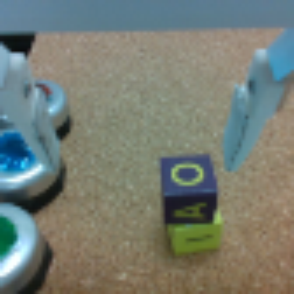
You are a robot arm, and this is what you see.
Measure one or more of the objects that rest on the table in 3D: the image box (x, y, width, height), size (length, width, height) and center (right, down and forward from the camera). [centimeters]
yellow-green letter block: [168, 210, 56, 46]; [3.8, 1.1, 3.3]; [3.5, 6.3, 26.4] cm

